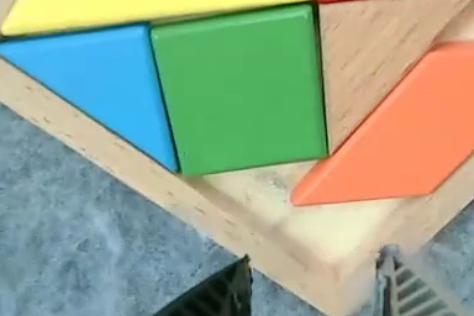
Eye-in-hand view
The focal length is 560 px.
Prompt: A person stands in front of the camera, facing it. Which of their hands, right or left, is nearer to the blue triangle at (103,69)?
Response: right

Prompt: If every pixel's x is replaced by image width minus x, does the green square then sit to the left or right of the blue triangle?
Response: left

